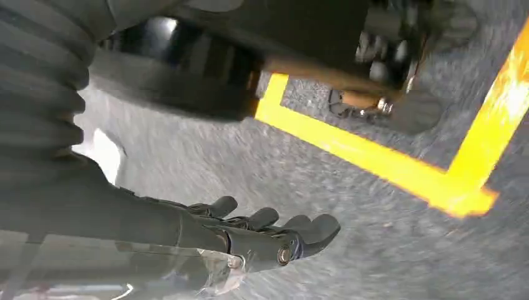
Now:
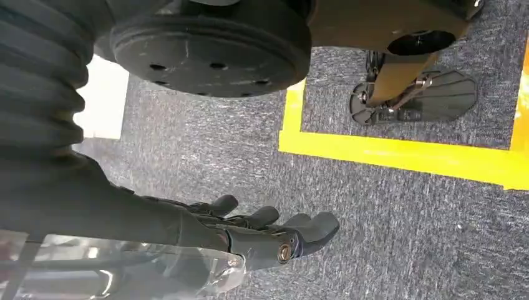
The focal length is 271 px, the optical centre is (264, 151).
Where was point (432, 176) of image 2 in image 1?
[380, 178]
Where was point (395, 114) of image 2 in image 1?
[366, 116]
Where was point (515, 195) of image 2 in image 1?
[436, 211]
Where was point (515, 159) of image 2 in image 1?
[448, 181]
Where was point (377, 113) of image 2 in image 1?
[350, 110]
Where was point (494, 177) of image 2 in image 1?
[426, 191]
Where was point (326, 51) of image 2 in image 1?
hidden
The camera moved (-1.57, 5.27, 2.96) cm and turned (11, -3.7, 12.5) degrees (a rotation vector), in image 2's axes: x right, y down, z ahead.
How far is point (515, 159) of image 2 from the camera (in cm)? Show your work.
Match in image 1: (448, 181)
Lens distortion: small
With the camera's turn undone = (448, 181) rotated by (-11, 3.7, -12.5) degrees = (488, 191)
Parallax in y = 191 - 159 = 32 px
Pixels from centre = 191 - 151 = 40 px
Depth = (focal length × move down - pixels from centre × move ahead) / parallax = (271 × 5.27 - 40 × 2.96) / 32 = (1428.17 - 118.4) / 32 = 1309.77 / 32 = 40.9 cm
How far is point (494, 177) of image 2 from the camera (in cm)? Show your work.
Match in image 1: (426, 191)
Lens distortion: small
With the camera's turn undone = (426, 191) rotated by (-11, 3.7, -12.5) degrees = (468, 207)
Parallax in y = 207 - 177 = 30 px
Pixels from centre = 207 - 151 = 56 px
Depth = (focal length × move down - pixels from centre × move ahead) / parallax = (271 × 5.27 - 56 × 2.96) / 30 = (1428.17 - 165.76) / 30 = 1262.41 / 30 = 42.1 cm
